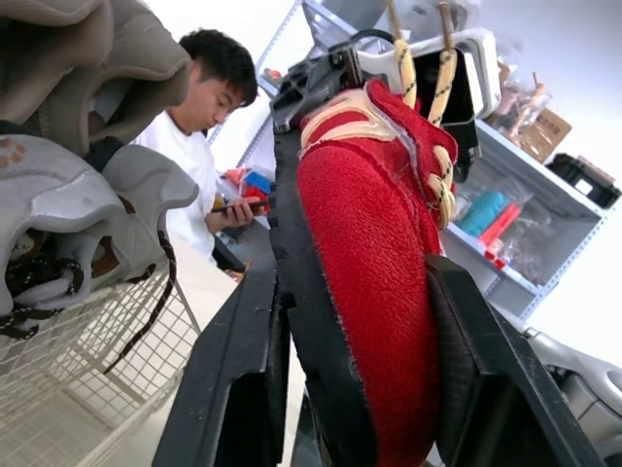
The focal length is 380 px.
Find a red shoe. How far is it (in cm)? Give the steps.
Position in the image: (355, 216)
Opposite edges: (278, 268), (425, 278)
Size in the image = √((425 - 278)² + (278 - 268)²) = 147 px
Physical size ≈ 2.9 cm
Distance = focal length · physical size / size in the image = 380 · 2.9 / 147 = 7.5 cm
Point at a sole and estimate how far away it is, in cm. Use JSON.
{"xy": [344, 425], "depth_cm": 6.4}
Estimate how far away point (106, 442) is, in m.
0.192
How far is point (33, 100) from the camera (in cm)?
18.4
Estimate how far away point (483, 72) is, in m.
0.180
